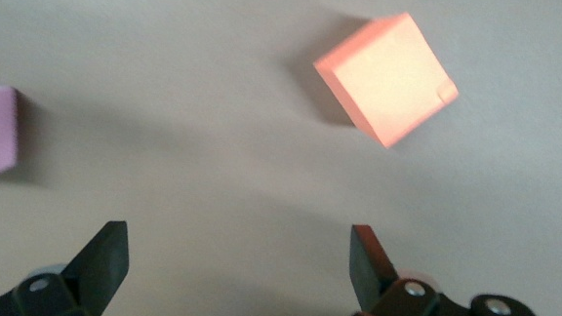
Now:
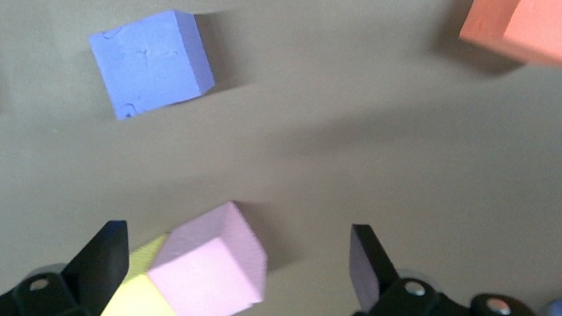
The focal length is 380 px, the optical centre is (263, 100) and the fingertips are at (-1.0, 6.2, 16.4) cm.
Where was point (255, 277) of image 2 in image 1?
out of view
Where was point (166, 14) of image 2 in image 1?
out of view
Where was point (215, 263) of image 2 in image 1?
out of view
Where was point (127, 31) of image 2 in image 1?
out of view
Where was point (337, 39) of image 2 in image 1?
out of view
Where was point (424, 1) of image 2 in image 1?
[301, 15]
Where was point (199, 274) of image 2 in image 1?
out of view
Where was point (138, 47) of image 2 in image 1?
out of view
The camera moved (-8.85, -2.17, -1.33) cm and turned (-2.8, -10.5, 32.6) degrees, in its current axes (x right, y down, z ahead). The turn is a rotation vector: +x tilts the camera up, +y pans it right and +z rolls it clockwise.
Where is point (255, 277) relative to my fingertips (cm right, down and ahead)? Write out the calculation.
In image 1: out of view, so can't triangulate
Depth by eye: about 28.7 cm
Right of the camera = (x - centre x) * depth / focal length = (255 - 263) * 28.7 / 380 = -0.6 cm
Down from the camera = (y - centre y) * depth / focal length = (277 - 100) * 28.7 / 380 = 13.4 cm
From the fingertips = (right, down, depth) - fingertips = (-0.6, 13.4, 28.7) - (-1.0, 6.2, 16.4) = (0.4, 7.2, 12.3) cm
Would the fingertips close on that exact spot? no
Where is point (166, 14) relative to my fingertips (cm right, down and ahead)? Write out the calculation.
In image 1: out of view, so can't triangulate
Depth by eye: about 24.4 cm
Right of the camera = (x - centre x) * depth / focal length = (166 - 263) * 24.4 / 380 = -6.2 cm
Down from the camera = (y - centre y) * depth / focal length = (14 - 100) * 24.4 / 380 = -5.5 cm
From the fingertips = (right, down, depth) - fingertips = (-6.2, -5.5, 24.4) - (-1.0, 6.2, 16.4) = (-5.2, -11.7, 8.0) cm
Would the fingertips close on that exact spot? no
